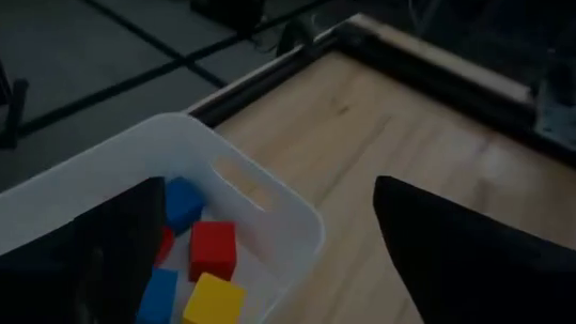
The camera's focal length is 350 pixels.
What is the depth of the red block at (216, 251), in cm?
23.3
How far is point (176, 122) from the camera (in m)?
0.25
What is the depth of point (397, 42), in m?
0.58
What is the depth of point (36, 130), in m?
1.44
